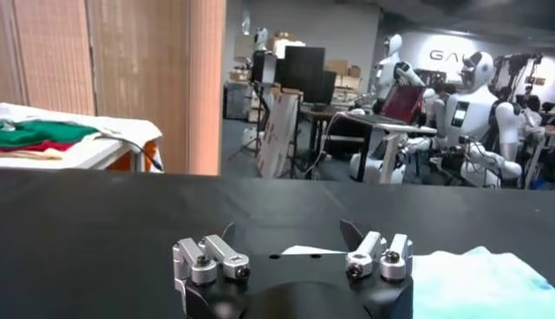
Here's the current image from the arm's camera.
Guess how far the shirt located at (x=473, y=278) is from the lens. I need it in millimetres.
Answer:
About 267 mm.
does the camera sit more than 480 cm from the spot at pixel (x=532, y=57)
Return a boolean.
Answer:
False
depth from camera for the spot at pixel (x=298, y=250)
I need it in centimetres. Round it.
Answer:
About 35 cm.
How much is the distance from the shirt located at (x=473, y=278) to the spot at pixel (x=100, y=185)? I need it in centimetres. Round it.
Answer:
About 53 cm.
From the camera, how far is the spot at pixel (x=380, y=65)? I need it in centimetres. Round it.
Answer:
About 285 cm.
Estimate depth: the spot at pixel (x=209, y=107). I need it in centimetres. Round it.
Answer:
About 150 cm.
